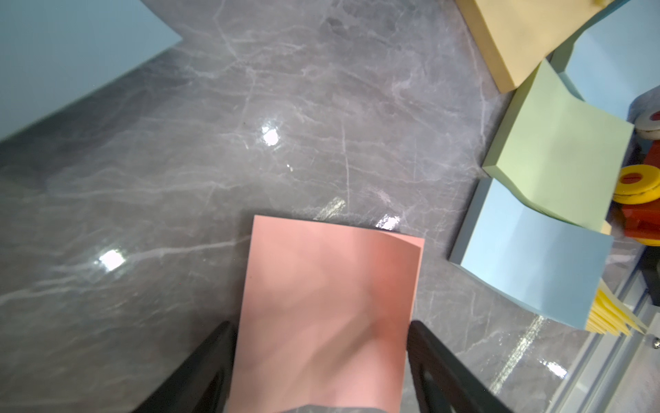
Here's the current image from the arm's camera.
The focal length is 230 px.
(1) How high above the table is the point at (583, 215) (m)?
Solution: 0.023 m.
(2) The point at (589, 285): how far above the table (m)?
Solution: 0.032 m.
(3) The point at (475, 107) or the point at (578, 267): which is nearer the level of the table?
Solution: The point at (475, 107).
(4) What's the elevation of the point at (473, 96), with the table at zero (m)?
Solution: 0.000 m.
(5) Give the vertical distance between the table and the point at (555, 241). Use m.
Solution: 0.018 m.
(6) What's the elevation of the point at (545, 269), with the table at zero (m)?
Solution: 0.018 m.
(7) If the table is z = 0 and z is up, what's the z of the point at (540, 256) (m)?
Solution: 0.016 m.
